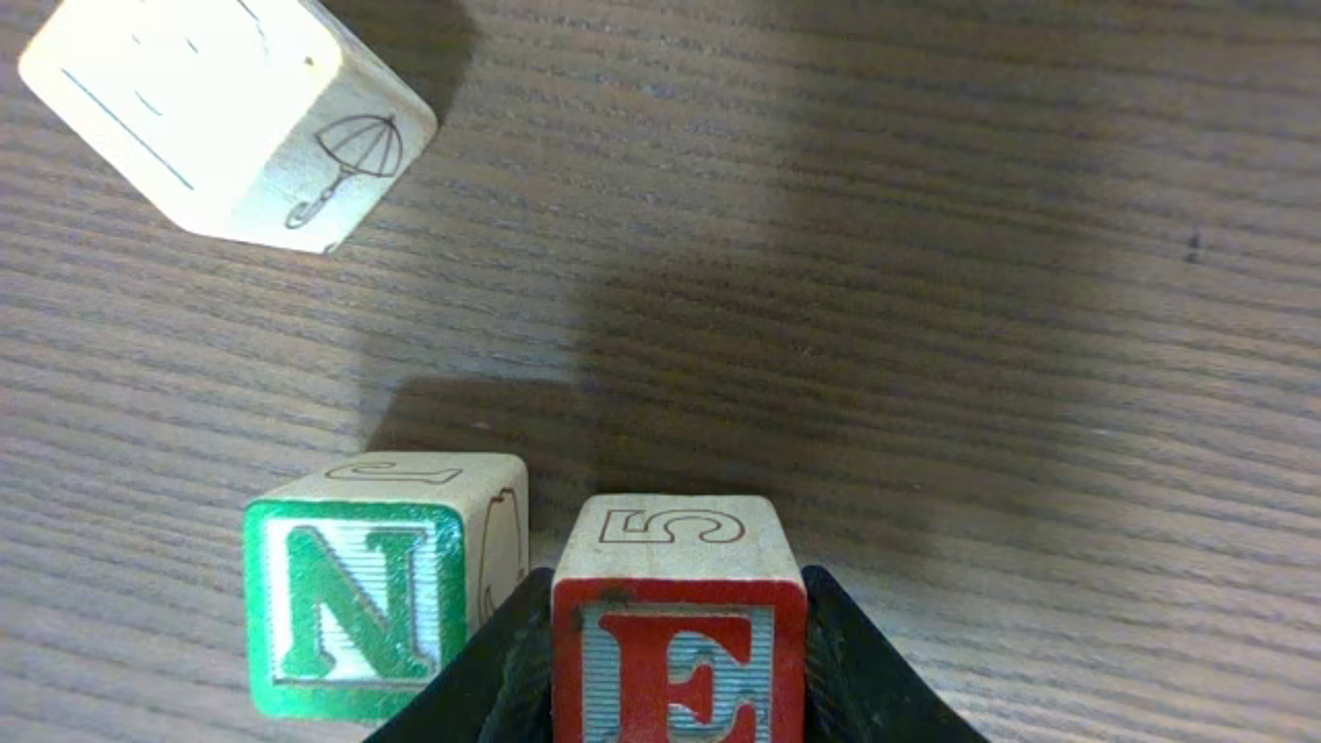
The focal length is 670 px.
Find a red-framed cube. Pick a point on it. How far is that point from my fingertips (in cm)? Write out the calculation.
Where the fingertips would meet: pixel (658, 609), depth ≈ 9.5 cm
Red-framed cube: pixel (682, 595), depth ≈ 7.5 cm
Ahead = object depth − fingertip depth = 7.5 − 9.5 = -2.0 cm
Right of the fingertips ≈ 0.3 cm
Down from the fingertips ≈ -0.9 cm
Distance = √(ahead² + right² + down²) = √((-2.0)² + 0.3² + (-0.9)²) = 2.2 cm
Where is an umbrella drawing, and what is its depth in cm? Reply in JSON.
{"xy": [360, 141], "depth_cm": 9.3}
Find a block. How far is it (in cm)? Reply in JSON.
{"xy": [232, 100], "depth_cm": 8.0}
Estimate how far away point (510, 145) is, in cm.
10.8
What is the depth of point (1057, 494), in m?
0.11
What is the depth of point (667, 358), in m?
0.11
